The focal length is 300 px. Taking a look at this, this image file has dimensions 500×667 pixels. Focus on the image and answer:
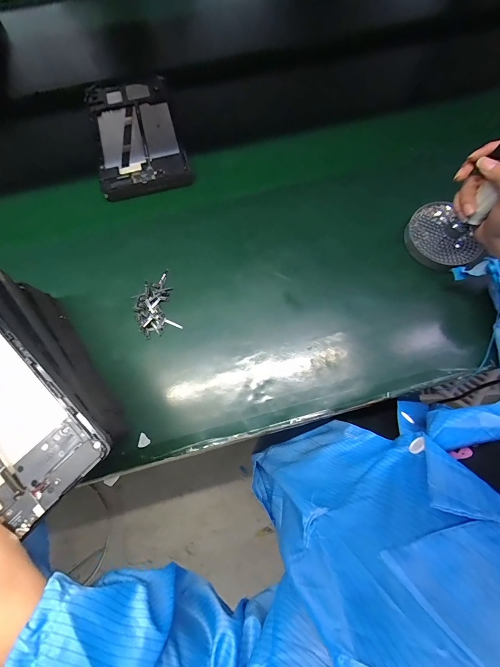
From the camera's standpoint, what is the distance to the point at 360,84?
32.96 inches

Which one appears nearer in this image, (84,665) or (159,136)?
(84,665)

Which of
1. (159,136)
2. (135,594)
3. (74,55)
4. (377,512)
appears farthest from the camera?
(74,55)

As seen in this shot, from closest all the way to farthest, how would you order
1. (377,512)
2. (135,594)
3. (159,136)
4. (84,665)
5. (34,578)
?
(84,665) < (34,578) < (135,594) < (377,512) < (159,136)

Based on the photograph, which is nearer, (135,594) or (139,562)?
(135,594)

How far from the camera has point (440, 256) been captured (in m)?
0.473

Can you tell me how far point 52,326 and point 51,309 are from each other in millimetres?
50

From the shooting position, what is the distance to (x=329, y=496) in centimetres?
30.4

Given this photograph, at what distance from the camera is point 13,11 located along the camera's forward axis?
0.950 m

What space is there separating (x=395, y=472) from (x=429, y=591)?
149 millimetres

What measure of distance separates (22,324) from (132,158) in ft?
1.194

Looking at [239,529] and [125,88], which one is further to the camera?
[239,529]

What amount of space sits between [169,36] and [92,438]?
1272 mm

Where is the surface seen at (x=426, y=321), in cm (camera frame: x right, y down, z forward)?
(27.6, -1.8, 47.4)

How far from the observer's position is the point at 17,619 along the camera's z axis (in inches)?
7.15

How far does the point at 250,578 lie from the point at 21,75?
1.962m

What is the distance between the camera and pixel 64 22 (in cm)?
95.4

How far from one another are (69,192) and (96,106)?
166 millimetres

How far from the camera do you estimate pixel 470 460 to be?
0.244 m

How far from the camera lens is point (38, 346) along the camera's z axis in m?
0.321

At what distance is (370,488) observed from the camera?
0.907 ft

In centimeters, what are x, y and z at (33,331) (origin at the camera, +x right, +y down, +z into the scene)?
(-23.9, -0.2, 33.4)

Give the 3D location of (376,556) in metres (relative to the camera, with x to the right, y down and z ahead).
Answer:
(0.089, 0.156, 0.213)
